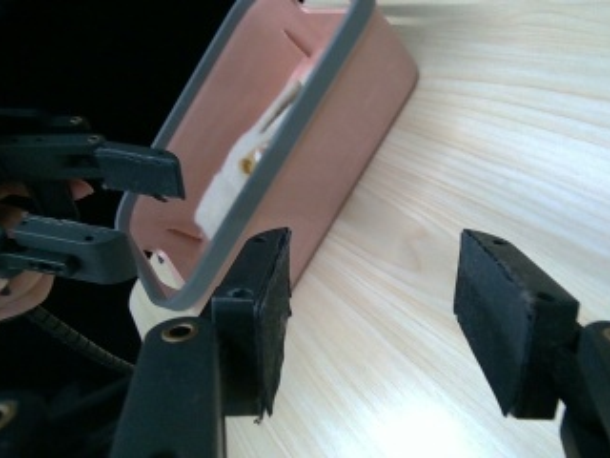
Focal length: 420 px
Please determine how far apart the spot at (161, 289) and the spot at (544, 327) are. Give it in inches. A rough figure will do. 11
Please determine how far apart the spot at (14, 291) and the spot at (338, 394) are. Give it in inches. A rough figure will do. 8
Please determine how far apart the spot at (580, 33) and the spot at (71, 128) are. Give it in inches. A rough figure will do. 12
Need depth of the spot at (71, 128) from the camera. Give it in inches. A rough figure will do. 8
Pick the nearer of the spot at (544, 327) and the spot at (71, 271). spot at (544, 327)
How far away does the spot at (14, 291) sit from the point where this was shot? Give it in inches. A rough figure will do. 9
